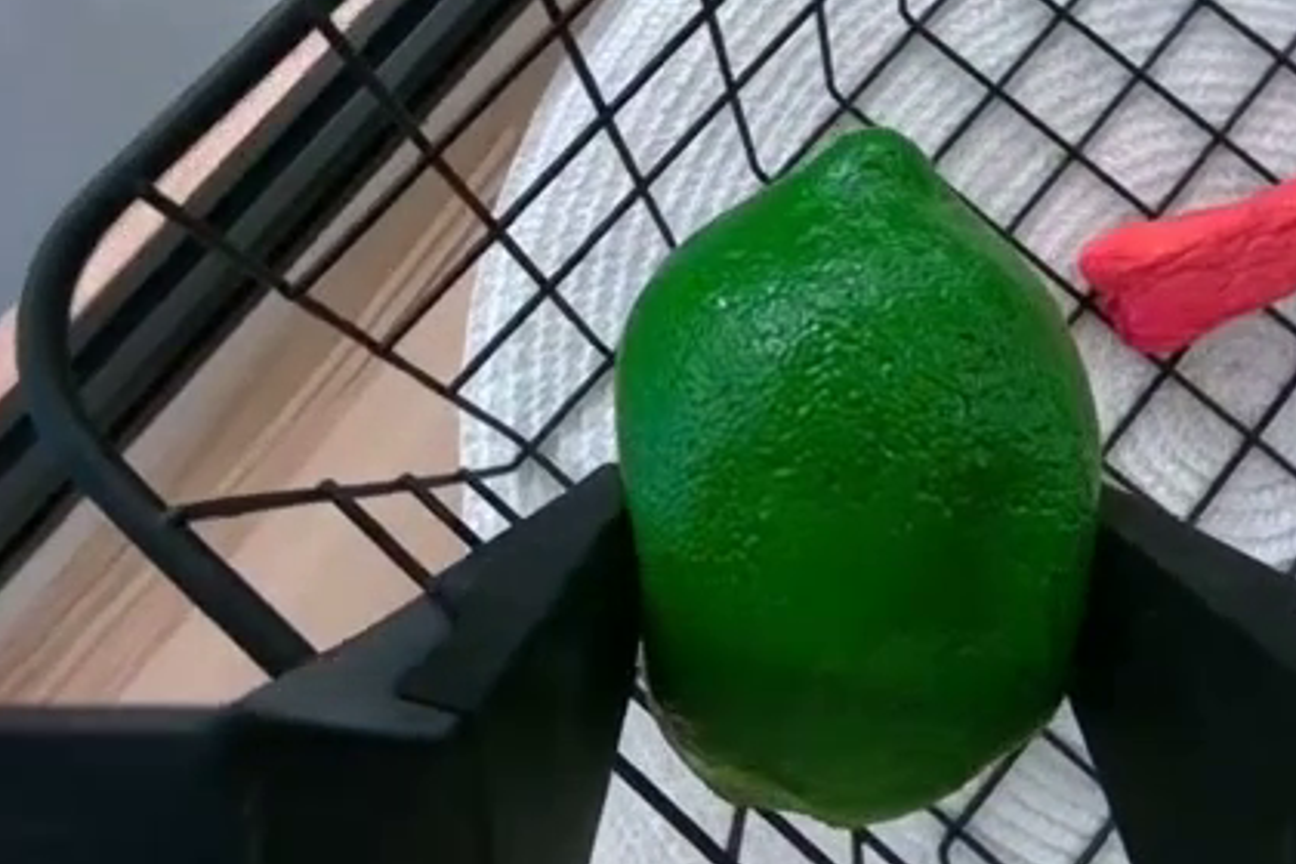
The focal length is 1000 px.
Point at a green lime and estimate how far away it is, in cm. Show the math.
Pixel: (853, 473)
Edges: (627, 509), (1095, 450)
Apparent span = √((1095 - 627)² + (509 - 450)²) = 472 px
Physical span ≈ 4.2 cm
Depth = focal length × physical span / apparent span = 1000 × 4.2 / 472 = 8.9 cm
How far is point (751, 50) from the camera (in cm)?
25.1
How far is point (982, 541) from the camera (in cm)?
8.3
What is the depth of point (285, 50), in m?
0.121
